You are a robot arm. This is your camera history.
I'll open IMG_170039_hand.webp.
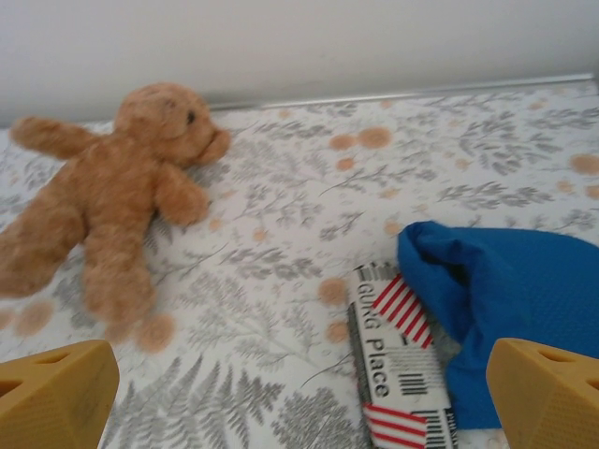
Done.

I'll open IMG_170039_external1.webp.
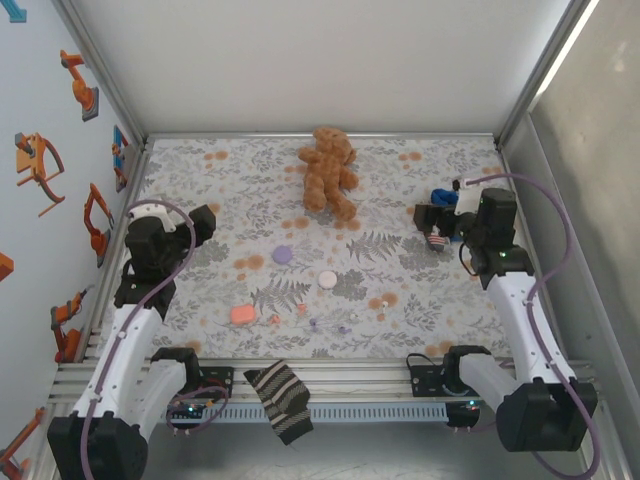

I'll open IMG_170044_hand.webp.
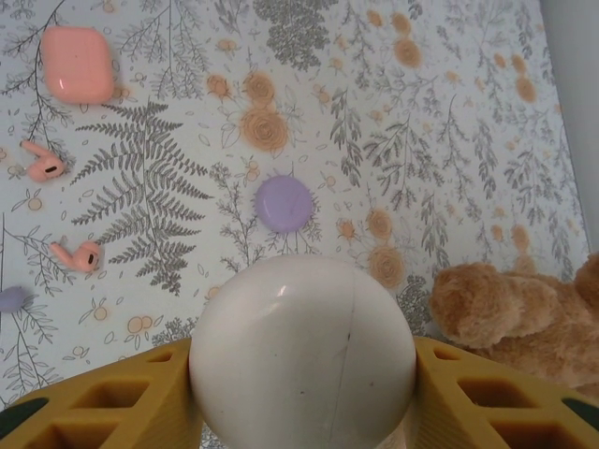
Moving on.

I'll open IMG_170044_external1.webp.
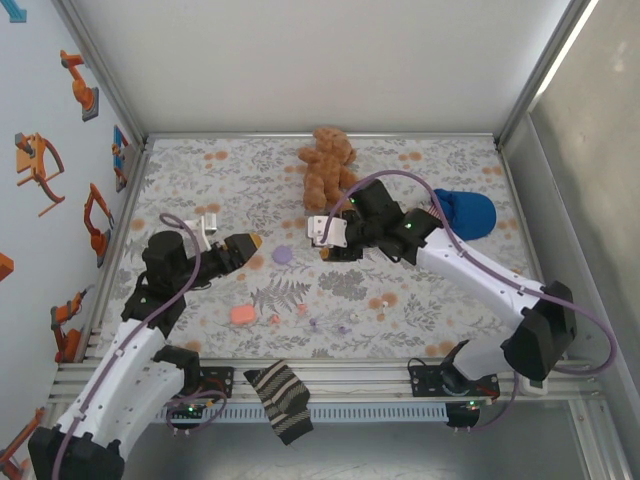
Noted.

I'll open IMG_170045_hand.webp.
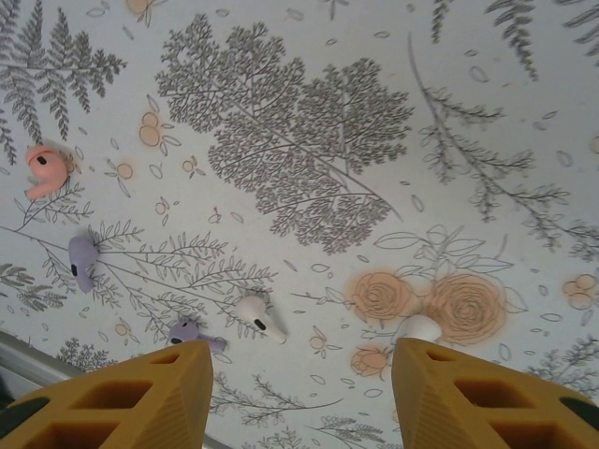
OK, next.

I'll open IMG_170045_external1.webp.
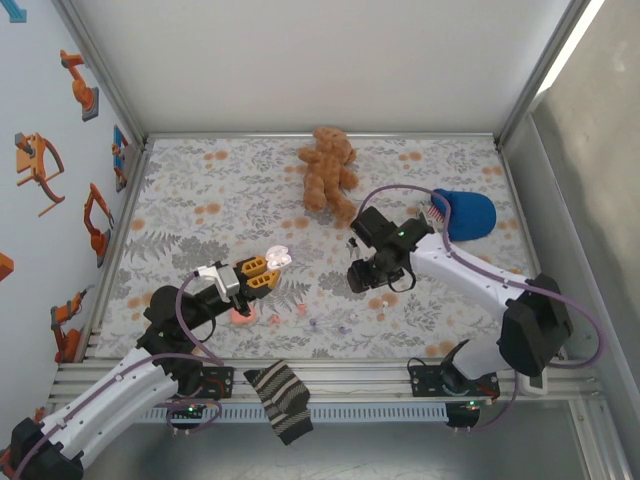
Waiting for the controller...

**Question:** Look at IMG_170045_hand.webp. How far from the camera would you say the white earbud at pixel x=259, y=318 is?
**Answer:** About 7.5 inches.

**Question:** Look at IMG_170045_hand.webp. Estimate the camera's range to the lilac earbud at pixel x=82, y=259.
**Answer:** About 7.9 inches.

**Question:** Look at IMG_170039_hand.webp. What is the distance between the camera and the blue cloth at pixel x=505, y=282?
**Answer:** About 10.5 inches.

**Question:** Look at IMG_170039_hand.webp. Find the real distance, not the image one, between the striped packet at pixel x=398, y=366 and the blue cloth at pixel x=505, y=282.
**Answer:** About 3.9 inches.

